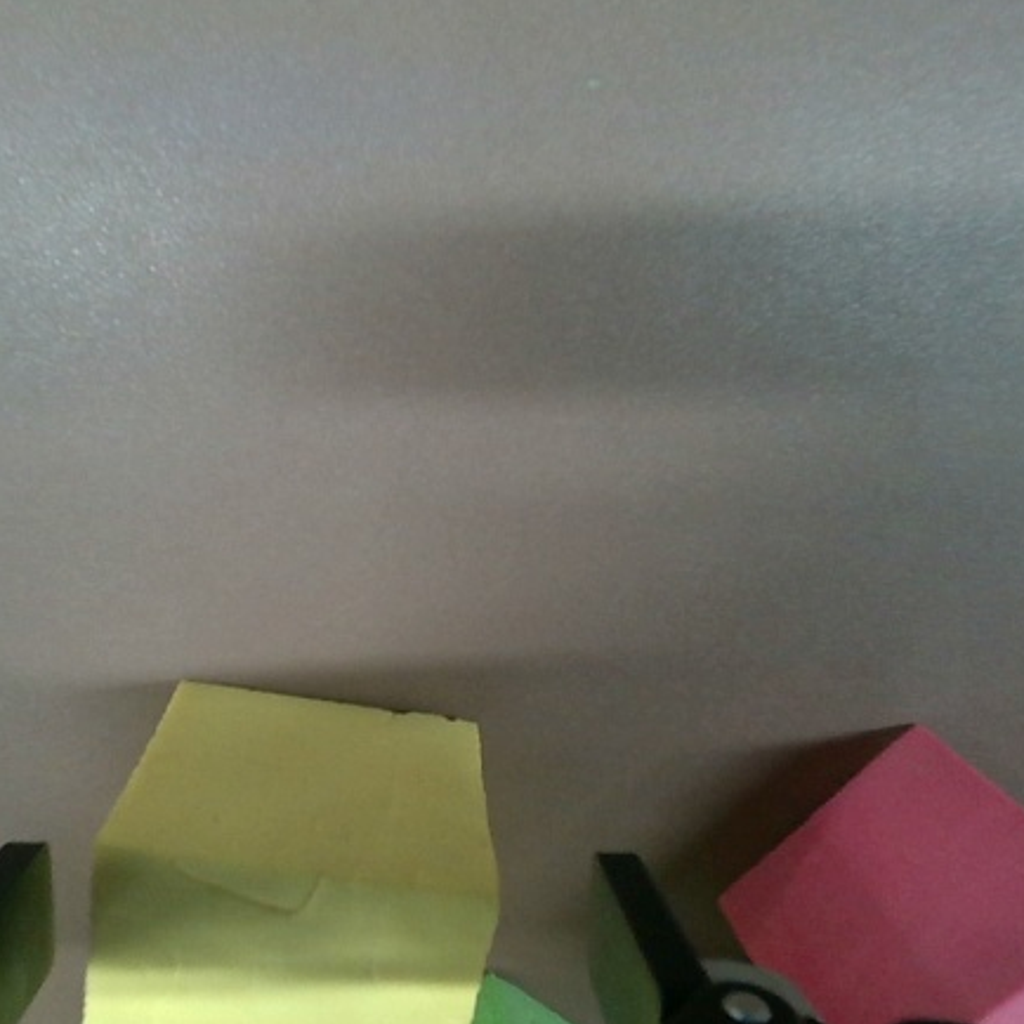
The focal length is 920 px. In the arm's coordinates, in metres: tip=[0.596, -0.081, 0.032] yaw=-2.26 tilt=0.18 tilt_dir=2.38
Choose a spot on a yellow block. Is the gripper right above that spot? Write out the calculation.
Yellow block: pixel (291, 897)
Where the gripper would land: (322, 898)
Offset right in the image: about -0.003 m
Offset up in the image: about 0.016 m
Image right, in the arm's axes = (cos(yaw), sin(yaw)) = (cos(-2.26), sin(-2.26)) = (-0.636, -0.772)
Image up, in the arm's axes = (-sin(yaw), cos(yaw)) = (0.772, -0.636)
Move = offset right * image right + offset up * image up = -0.003 * (-0.636, -0.772) + 0.016 * (0.772, -0.636) = (0.014, -0.008) m
New position = tip + move = (0.596, -0.081) + (0.014, -0.008) = (0.610, -0.089) m
Distance to move = sqrt(0.014^2 + (-0.008)^2) = 0.016 m
Lined up (within 0.02 m)? 0.016 < 0.02, so yes
